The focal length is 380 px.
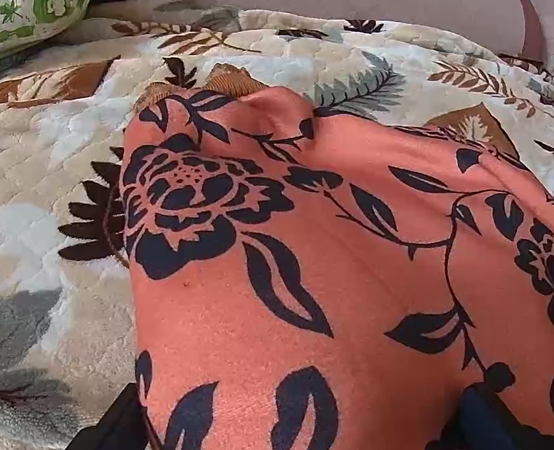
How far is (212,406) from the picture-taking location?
0.085 metres

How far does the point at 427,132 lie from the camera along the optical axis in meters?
0.194

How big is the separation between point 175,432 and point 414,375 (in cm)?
6.6

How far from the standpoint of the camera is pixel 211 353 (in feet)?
0.305

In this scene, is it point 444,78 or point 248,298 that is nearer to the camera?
point 248,298

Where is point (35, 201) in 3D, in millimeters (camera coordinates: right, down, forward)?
(-144, -19, 191)

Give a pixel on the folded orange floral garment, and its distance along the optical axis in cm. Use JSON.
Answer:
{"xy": [368, 301], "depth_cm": 10.3}

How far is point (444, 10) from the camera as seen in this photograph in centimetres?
48.6

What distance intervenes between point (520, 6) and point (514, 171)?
0.616m

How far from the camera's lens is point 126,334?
0.145 metres

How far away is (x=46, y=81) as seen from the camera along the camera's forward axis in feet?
0.896

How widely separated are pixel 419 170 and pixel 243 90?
0.095 meters

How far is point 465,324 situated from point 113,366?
0.132m

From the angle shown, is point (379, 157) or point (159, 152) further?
point (379, 157)

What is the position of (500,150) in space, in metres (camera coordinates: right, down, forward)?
(0.220, -0.083, 0.325)

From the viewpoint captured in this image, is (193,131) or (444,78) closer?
(193,131)

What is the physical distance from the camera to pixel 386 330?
9.7cm

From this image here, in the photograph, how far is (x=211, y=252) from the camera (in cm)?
11.2
